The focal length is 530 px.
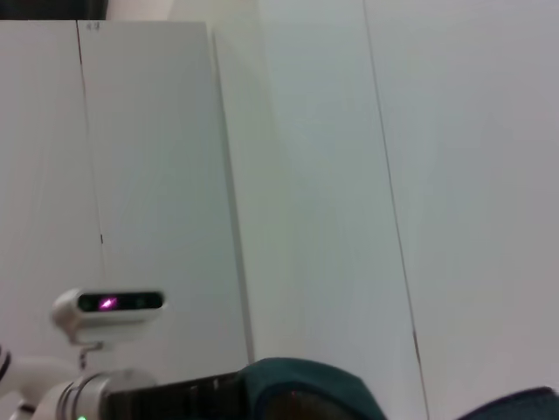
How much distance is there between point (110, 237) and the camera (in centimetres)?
142.9

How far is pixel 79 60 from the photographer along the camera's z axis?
1.430 metres

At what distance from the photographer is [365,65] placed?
2.715 ft

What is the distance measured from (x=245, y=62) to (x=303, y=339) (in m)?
0.677

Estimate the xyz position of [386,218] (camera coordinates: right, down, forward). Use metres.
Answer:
(0.159, 0.010, 0.829)

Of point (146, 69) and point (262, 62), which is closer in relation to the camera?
point (262, 62)

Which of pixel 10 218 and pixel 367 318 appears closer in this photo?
pixel 367 318

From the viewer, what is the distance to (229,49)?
55.14 inches

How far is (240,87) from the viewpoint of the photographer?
53.47 inches

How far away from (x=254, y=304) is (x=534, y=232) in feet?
3.214

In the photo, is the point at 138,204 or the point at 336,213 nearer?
the point at 336,213

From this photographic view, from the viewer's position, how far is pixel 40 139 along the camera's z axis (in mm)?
1392

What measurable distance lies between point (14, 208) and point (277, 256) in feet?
2.271

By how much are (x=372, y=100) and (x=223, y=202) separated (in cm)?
77.8

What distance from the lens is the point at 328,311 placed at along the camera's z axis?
3.421 ft

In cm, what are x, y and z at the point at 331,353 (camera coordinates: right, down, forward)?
(9.2, 28.2, 105.4)

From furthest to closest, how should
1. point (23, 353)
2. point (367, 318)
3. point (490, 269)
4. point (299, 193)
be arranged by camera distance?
point (23, 353) > point (299, 193) > point (367, 318) > point (490, 269)

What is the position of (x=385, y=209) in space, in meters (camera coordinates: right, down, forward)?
(0.157, -0.004, 0.828)

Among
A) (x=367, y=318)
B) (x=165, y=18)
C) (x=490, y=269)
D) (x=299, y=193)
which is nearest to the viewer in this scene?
(x=490, y=269)

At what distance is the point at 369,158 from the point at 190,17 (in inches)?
42.22

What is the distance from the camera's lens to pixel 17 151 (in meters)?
1.376

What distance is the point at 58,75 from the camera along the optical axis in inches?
55.57

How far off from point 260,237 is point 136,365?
48.7cm
